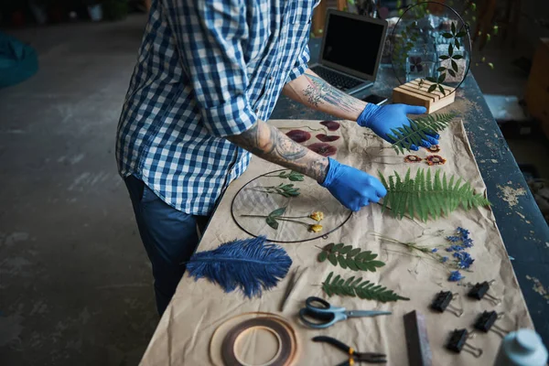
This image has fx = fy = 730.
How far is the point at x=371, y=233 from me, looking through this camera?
1.44 meters
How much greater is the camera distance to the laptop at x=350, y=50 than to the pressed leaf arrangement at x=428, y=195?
0.67 meters
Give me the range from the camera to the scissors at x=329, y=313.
1.26 meters
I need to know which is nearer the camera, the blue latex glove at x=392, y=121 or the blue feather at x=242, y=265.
The blue feather
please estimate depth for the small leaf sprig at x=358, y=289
1.31 meters
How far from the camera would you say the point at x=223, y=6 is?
1.26 meters
